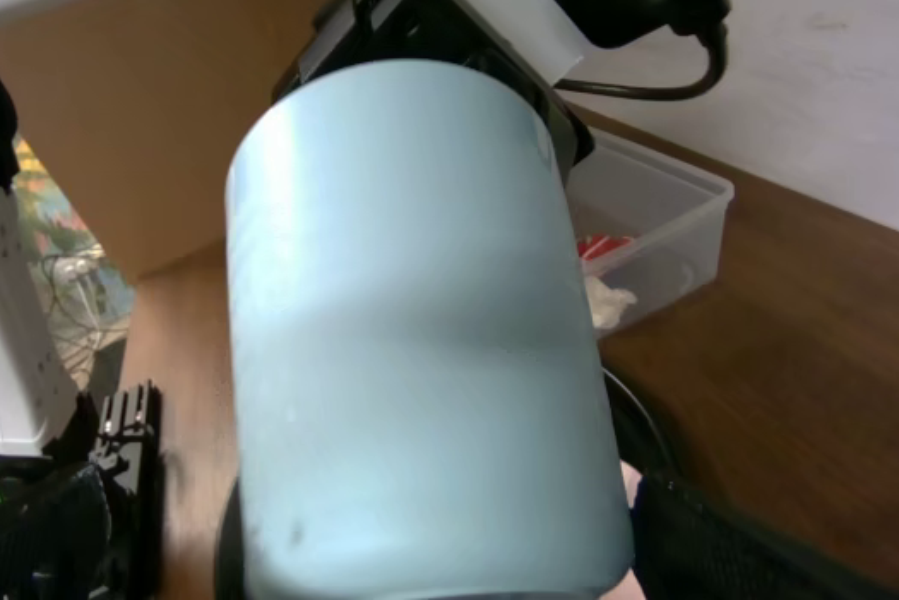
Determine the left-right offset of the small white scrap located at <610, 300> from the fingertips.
right by 20.8 cm
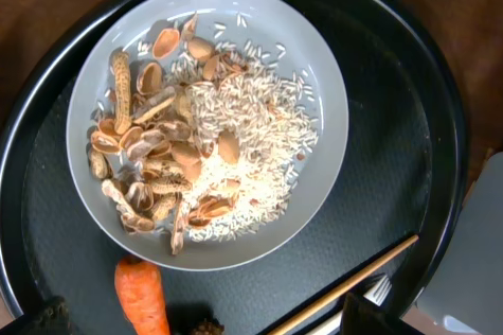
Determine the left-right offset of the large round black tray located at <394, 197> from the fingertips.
right by 16.0 cm
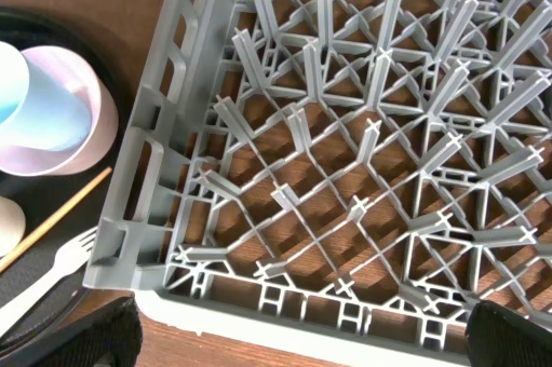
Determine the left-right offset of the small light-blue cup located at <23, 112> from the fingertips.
left by 22.9 cm
